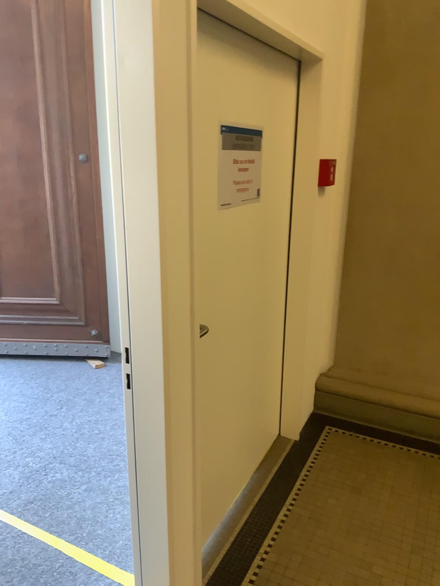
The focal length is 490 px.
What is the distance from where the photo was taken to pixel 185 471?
153cm

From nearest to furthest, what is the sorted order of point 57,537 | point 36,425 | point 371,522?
point 57,537 → point 371,522 → point 36,425

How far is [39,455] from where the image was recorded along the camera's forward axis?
2.59 m

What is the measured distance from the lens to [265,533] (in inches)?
82.5

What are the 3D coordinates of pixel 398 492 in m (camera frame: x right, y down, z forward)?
(0.87, 1.00, 2.36)

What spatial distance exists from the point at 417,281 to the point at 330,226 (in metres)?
0.58

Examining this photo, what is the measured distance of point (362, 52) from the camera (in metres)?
2.56

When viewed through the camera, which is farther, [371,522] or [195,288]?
[371,522]

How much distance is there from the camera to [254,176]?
6.59ft

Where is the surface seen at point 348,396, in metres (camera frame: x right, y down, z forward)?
(0.80, 0.68, 3.01)

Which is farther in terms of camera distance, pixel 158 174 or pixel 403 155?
pixel 403 155

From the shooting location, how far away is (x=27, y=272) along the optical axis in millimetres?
3559

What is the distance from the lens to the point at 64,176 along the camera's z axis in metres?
3.35

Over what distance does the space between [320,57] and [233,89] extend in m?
0.66

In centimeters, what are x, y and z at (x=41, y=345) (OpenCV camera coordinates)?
(-135, 45, 370)

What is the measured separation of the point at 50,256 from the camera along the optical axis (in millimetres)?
3500

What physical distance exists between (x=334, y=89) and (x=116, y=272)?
1.83 meters

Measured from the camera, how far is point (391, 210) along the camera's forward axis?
2701 millimetres

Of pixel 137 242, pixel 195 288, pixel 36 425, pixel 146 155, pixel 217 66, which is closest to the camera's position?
pixel 146 155

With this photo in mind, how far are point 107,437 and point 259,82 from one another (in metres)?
2.02

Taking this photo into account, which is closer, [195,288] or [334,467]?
[195,288]

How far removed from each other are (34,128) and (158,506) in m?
2.70

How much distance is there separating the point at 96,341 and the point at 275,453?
1675mm
